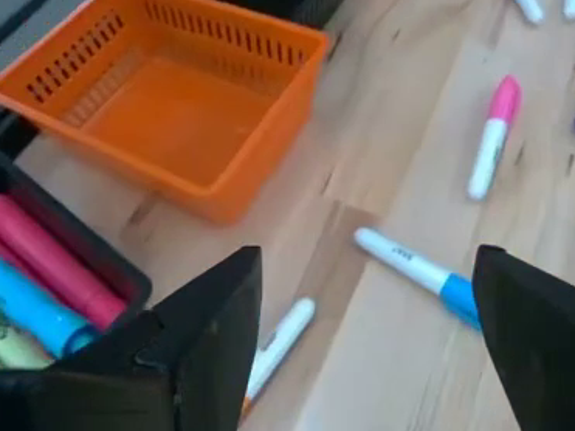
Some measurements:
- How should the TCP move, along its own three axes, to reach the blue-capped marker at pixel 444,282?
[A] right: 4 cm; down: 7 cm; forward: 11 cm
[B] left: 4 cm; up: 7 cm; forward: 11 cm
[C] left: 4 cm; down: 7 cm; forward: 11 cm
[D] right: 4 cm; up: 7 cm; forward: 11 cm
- A
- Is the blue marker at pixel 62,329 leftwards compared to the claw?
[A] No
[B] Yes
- B
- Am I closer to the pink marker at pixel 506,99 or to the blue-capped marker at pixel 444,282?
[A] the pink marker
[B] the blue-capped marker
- B
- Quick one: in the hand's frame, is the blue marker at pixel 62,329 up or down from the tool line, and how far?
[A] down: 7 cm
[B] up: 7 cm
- A
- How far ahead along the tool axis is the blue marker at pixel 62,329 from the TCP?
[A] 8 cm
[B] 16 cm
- A
